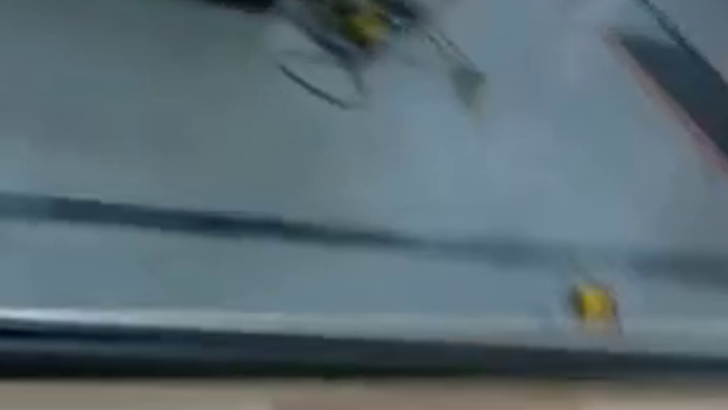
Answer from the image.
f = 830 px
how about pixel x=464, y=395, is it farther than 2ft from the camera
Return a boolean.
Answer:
False
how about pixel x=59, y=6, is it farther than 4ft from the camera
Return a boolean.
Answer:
True
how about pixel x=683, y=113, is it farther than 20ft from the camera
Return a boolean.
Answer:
False
